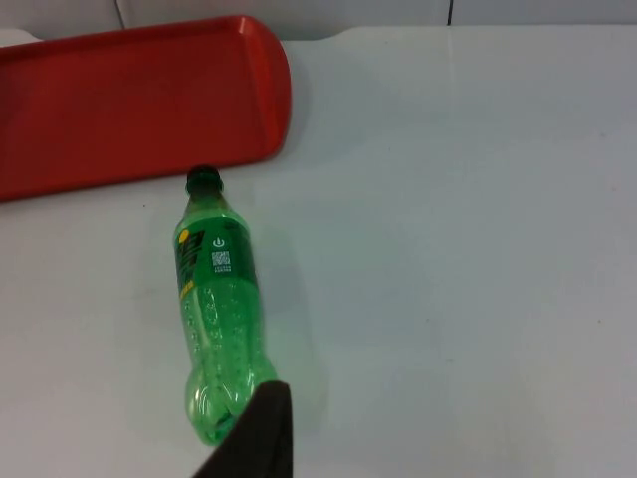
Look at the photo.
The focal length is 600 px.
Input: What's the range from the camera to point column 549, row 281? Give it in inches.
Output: 18.9 in.
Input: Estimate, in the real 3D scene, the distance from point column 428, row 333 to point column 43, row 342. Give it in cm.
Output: 29.3 cm.
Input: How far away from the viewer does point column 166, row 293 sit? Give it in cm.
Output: 49.2 cm.
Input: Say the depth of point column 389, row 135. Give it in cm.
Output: 60.0 cm.
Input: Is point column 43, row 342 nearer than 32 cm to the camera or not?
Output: No.
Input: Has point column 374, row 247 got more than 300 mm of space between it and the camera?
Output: Yes.
